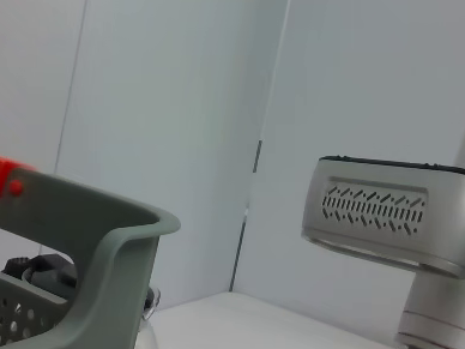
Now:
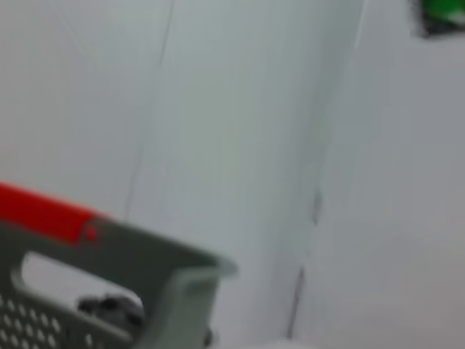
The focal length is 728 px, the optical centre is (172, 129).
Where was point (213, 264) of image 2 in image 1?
[152, 220]
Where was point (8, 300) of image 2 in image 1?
out of view
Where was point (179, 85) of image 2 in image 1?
[112, 31]
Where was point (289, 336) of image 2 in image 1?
[231, 288]
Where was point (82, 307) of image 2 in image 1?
[9, 270]
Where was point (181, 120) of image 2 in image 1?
[116, 68]
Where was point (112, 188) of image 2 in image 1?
[42, 142]
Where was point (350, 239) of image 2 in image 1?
[290, 188]
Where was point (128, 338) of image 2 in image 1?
[62, 304]
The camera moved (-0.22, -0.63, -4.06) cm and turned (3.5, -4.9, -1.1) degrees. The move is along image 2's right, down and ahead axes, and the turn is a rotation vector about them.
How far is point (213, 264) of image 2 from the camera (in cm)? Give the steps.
Match in image 1: (152, 220)
Lens distortion: small
With the camera's turn undone = (152, 220) rotated by (-3.5, 4.9, 1.1) degrees = (212, 266)
Disparity in y = 266 - 264 = 2 px, too small to triangulate
Depth by eye ≈ 38.2 cm
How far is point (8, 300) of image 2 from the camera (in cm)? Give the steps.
Match in image 1: out of view, so can't triangulate
Depth by eye ≈ 48.2 cm
